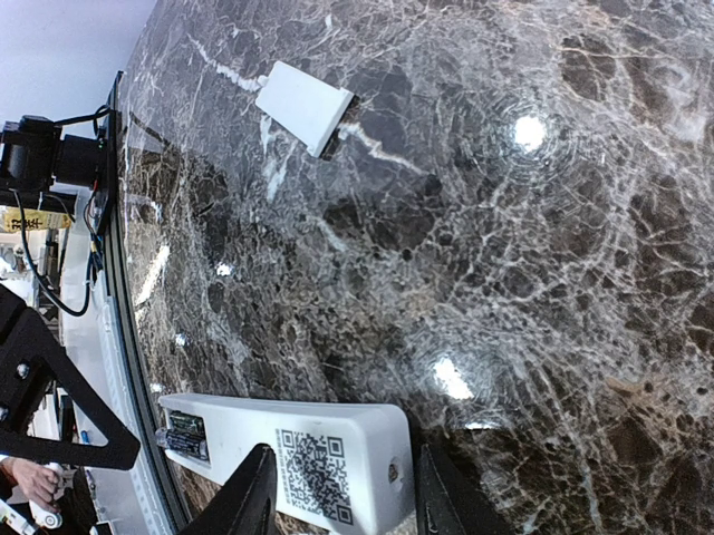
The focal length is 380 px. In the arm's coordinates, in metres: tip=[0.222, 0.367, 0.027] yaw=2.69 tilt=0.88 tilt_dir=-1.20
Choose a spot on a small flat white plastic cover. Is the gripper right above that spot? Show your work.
Small flat white plastic cover: at (304, 106)
Where the gripper would land: (348, 462)
Error right in the image ≈ -0.035 m
Error up in the image ≈ 0.121 m
Image right, in the arm's axes = (cos(yaw), sin(yaw)) = (cos(2.69), sin(2.69)) = (-0.900, 0.436)
Image up, in the arm's axes = (-sin(yaw), cos(yaw)) = (-0.436, -0.900)
Move = error right × image right + error up × image up = -0.035 × (-0.900, 0.436) + 0.121 × (-0.436, -0.900) = (-0.021, -0.124) m
New position = tip + move = (0.222, 0.367) + (-0.021, -0.124) = (0.201, 0.243) m
Distance to move = √((-0.021)² + (-0.124)²) = 0.126 m
Lined up (within 0.02 m)? 0.126 ≥ 0.02, so no
